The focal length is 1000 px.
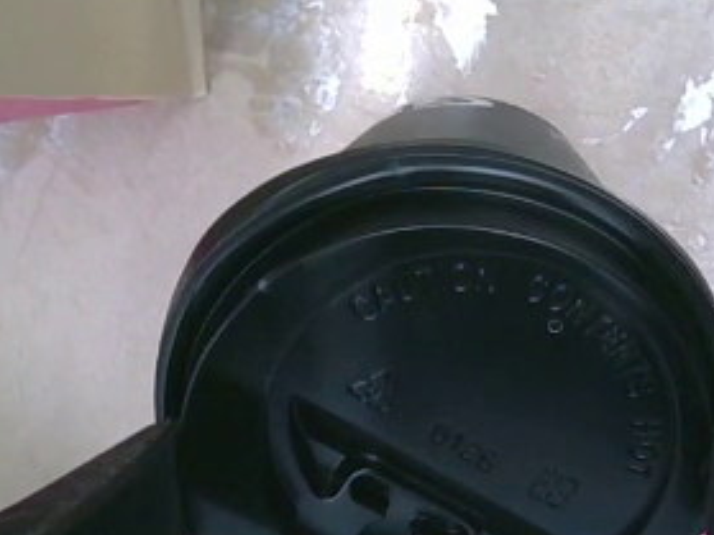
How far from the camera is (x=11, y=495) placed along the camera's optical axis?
0.327 m

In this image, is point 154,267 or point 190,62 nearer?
point 190,62

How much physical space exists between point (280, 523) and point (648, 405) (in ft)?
0.186

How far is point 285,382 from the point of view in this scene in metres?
0.141

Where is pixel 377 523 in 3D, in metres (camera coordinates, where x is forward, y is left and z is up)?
(0.147, -0.003, -0.038)

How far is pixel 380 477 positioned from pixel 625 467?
35mm

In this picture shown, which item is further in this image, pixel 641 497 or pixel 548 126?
pixel 548 126

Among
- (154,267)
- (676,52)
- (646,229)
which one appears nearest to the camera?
(646,229)

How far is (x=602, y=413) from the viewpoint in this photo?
0.137 meters

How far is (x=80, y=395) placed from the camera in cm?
31.7

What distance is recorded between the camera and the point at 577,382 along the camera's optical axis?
0.135 meters

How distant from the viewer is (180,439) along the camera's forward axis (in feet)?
0.470

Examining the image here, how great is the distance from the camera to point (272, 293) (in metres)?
0.136

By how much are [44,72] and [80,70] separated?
0.015 m

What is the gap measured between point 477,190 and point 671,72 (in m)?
0.159

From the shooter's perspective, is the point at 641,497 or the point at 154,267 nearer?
the point at 641,497

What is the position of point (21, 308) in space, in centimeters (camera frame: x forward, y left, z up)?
(31.5, 9.9, -1.2)

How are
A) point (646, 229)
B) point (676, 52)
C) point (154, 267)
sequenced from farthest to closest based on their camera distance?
1. point (154, 267)
2. point (676, 52)
3. point (646, 229)

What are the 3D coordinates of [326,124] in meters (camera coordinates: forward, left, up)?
(0.288, 0.008, 0.041)

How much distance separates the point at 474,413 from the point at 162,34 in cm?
15.6

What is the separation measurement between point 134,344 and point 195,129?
68 mm

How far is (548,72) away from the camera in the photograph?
27.4cm

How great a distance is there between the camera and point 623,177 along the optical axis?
276mm
